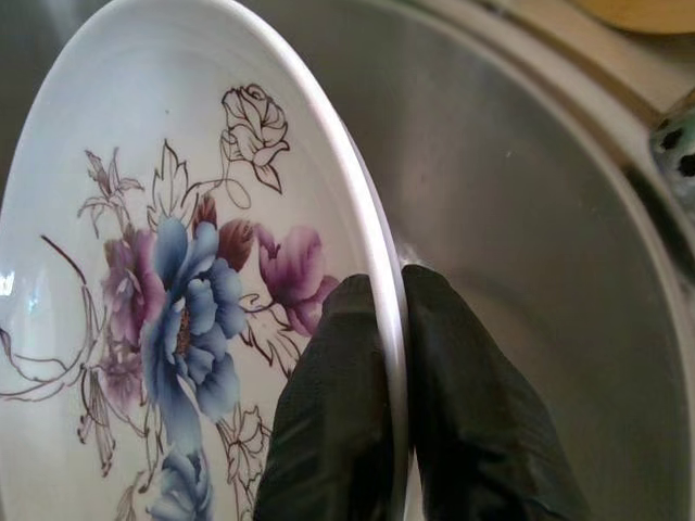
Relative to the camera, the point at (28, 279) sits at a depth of 18.8 centimeters.
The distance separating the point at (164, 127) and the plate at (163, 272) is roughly 5.0 centimeters.
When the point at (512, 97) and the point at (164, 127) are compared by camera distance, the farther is the point at (512, 97).
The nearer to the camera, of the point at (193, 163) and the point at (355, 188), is the point at (355, 188).
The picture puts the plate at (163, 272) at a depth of 15.4 centimeters.
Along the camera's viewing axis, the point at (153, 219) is 15.9 centimeters out.
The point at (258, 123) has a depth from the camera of 12.3 centimeters.
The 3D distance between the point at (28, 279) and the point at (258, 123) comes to 13.8 centimeters.
